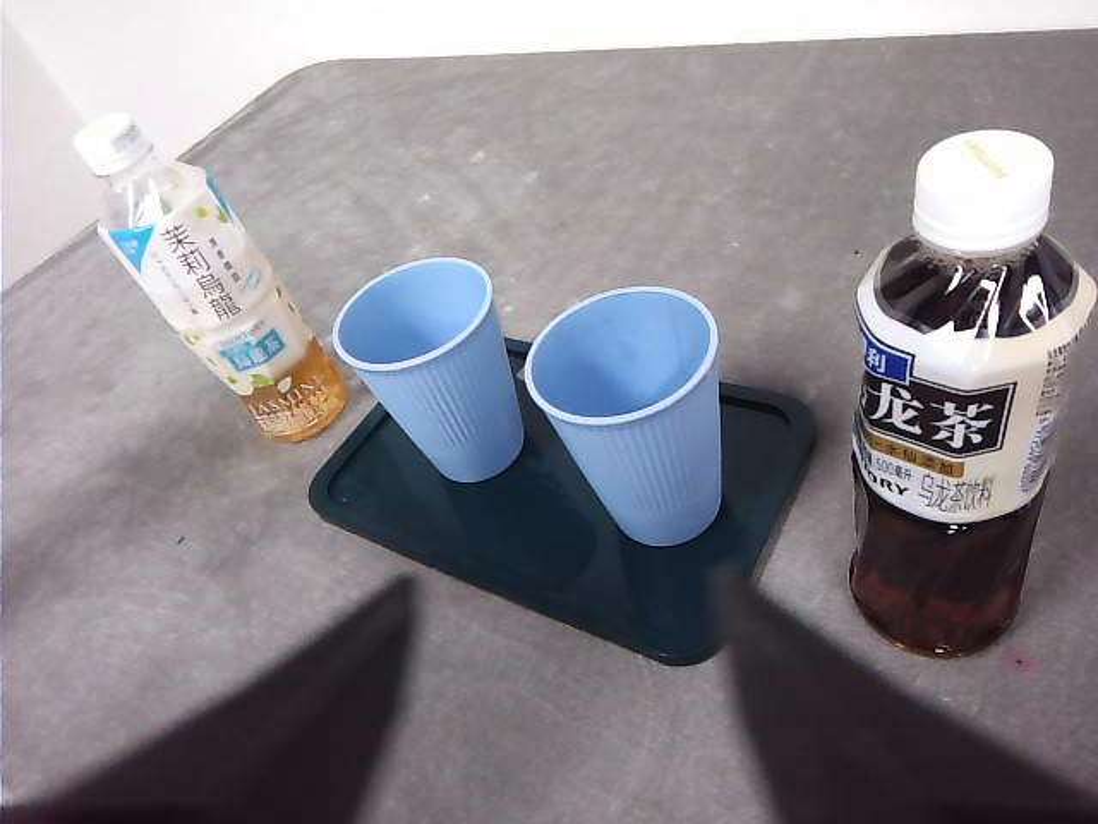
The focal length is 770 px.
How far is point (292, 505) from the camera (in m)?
0.463
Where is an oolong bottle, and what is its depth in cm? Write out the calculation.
Position in the image: (961, 395)
Endpoints: (863, 366), (1060, 415)
Span in pixels = √((1060 - 863)² + (415 - 366)²) = 203 px
Actual span ≈ 5.6 cm
Depth = focal length × actual span / span in pixels = 770 × 5.6 / 203 = 21.2 cm
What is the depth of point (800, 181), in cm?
54.8
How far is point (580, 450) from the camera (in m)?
0.322
